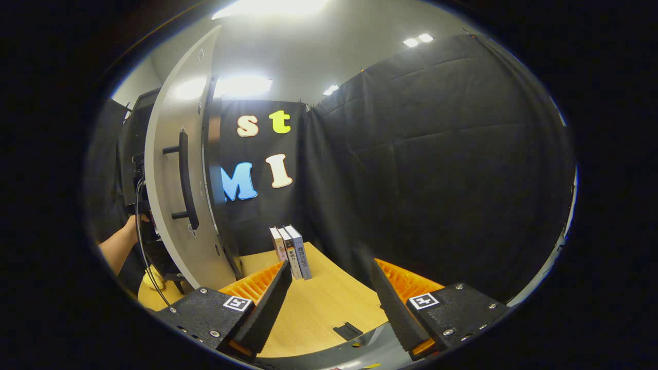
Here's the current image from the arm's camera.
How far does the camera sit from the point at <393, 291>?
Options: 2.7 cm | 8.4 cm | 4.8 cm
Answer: 8.4 cm
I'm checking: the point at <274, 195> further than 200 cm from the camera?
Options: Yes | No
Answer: No
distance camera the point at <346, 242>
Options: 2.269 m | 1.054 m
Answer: 1.054 m
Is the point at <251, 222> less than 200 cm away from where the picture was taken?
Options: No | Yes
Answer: Yes
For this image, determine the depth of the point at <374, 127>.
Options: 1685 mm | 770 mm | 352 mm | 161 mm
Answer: 770 mm
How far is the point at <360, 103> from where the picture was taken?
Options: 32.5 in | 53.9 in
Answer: 32.5 in
